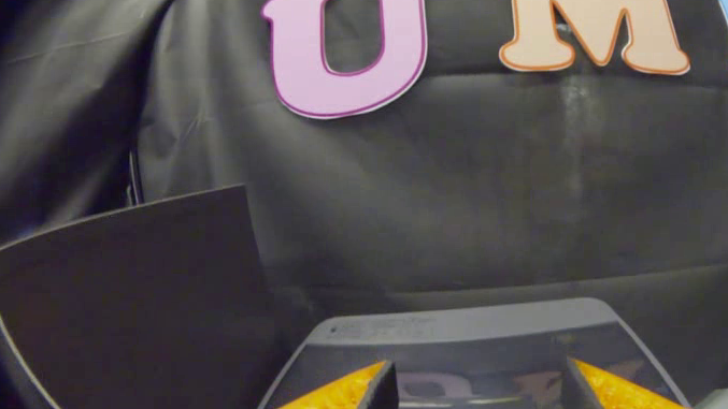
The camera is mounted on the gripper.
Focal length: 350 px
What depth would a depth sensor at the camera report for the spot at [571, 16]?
Approximately 37.5 cm.
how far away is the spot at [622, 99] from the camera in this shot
Somewhere near 39.3 cm.
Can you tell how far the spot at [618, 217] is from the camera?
The depth is 43.0 cm.
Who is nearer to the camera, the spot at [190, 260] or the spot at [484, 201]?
Closer: the spot at [190, 260]
